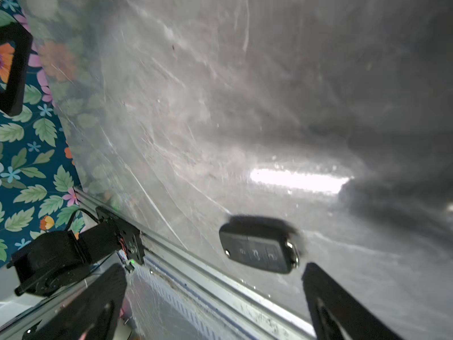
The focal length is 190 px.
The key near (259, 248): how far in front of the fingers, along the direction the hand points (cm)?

The key near (259, 248) is 4.4 cm ahead.

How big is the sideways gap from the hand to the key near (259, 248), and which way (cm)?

My estimate is 3.9 cm right.

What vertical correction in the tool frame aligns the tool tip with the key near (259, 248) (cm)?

Go 3.3 cm down.

